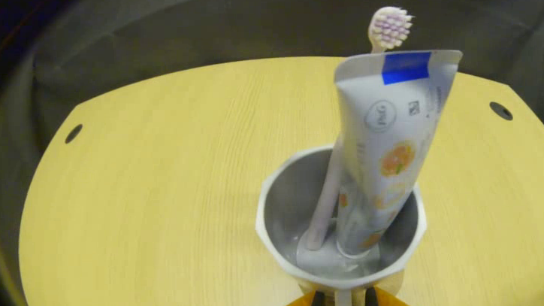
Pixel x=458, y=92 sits 34.8 cm from the camera.
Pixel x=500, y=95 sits 34.9 cm from the camera.
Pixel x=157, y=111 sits 37.6 cm from the camera.
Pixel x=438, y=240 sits 17.8 cm from the camera.
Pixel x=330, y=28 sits 36.4 cm from the camera.
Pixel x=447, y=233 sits 18.1 cm from the camera.
